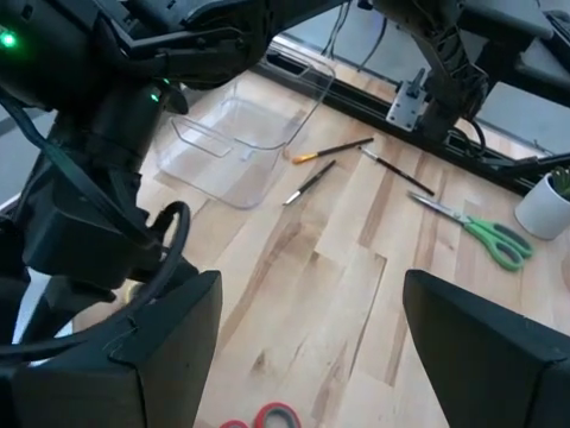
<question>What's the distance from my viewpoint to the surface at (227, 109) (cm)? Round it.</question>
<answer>62</answer>
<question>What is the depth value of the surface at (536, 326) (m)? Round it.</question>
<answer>0.07</answer>
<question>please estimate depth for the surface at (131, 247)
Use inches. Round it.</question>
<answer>7</answer>
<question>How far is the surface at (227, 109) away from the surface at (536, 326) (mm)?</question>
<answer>591</answer>
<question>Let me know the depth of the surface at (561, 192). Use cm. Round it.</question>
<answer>56</answer>
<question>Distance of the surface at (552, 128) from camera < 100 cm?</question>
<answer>No</answer>
